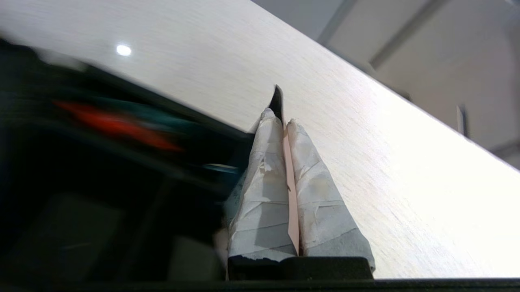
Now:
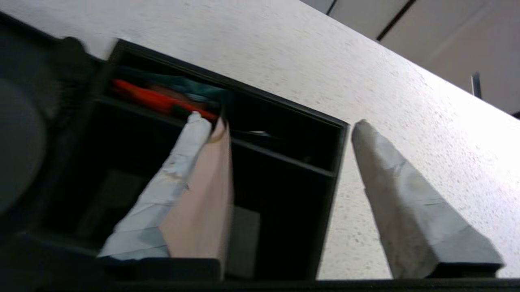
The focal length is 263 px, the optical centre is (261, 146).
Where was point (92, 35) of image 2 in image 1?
[62, 43]
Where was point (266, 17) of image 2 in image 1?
[250, 37]
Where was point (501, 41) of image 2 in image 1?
[487, 76]
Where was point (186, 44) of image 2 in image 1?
[163, 59]
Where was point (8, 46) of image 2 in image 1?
out of view
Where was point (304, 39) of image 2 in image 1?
[287, 62]
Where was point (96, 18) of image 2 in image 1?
[69, 26]
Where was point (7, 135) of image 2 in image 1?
out of view
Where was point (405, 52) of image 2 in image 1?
[397, 77]
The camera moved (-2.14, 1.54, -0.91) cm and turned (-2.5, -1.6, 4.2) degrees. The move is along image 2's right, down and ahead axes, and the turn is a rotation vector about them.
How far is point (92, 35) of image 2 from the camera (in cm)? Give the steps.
Same point in image 1: (62, 43)
Lens distortion: small
Corrected for the turn = (62, 43) rotated by (2.5, 1.6, -4.2) degrees = (63, 47)
Shift in x = 63 - 92 = -29 px
Pixels from centre = 63 - 261 = -198 px
Depth = (focal length * move right - pixels from centre * move ahead) / shift = (263 * (-2.14) - (-198) * (-0.91)) / (-29) = (-562.82 - 180.18) / (-29) = -743 / (-29) = 25.6 cm
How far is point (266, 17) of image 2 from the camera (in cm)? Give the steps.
Same point in image 1: (250, 37)
Lens distortion: small
Corrected for the turn = (250, 37) rotated by (2.5, 1.6, -4.2) degrees = (249, 24)
Shift in x = 249 - 266 = -17 px
Pixels from centre = 249 - 261 = -12 px
Depth = (focal length * move right - pixels from centre * move ahead) / shift = (263 * (-2.14) - (-12) * (-0.91)) / (-17) = (-562.82 - 10.92) / (-17) = -573.74 / (-17) = 33.7 cm
